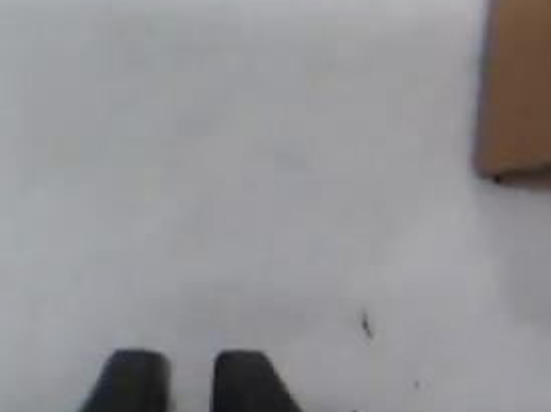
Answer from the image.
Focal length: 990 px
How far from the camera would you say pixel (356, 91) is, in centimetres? roughly 17.2 cm
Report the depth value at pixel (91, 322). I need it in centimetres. roughly 15.2 cm
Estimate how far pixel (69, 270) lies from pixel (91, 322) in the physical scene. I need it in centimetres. roughly 0.9 cm
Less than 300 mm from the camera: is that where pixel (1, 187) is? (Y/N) Y
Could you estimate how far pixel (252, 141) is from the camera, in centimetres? roughly 16.4 cm
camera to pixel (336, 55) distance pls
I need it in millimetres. roughly 171 mm
